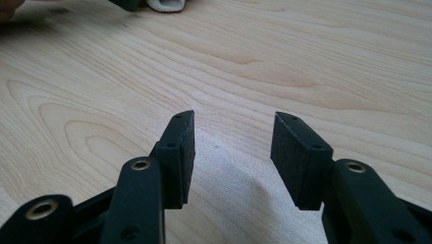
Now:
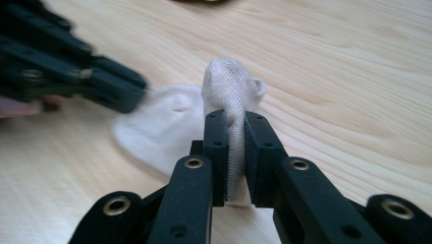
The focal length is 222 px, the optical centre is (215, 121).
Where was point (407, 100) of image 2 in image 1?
[334, 52]
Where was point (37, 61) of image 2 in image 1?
out of view
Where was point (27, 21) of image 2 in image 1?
out of view
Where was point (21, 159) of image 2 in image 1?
out of view
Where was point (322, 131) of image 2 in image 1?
[245, 88]
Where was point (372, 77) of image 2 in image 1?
[302, 35]
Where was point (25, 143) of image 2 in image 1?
out of view
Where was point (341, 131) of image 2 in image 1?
[265, 86]
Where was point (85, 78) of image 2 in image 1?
out of view
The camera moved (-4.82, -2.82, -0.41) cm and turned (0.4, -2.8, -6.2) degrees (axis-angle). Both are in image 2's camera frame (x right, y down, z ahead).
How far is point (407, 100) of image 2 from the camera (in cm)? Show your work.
Match in image 1: (334, 52)
Lens distortion: small
With the camera's turn undone = (334, 52) rotated by (-0.4, 2.8, 6.2) degrees = (355, 66)
Shift in x = 355 - 407 = -52 px
Pixels from centre = 355 - 215 = 140 px
Depth = (focal length · move right - pixels from centre · move ahead) / shift = (222 · (-4.82) - 140 · (-0.41)) / (-52) = (-1070.04 - (-57.4)) / (-52) = -1012.64 / (-52) = 19.5 cm
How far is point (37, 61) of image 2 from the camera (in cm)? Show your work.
Match in image 1: out of view, so can't triangulate
Depth ≈ 12.0 cm
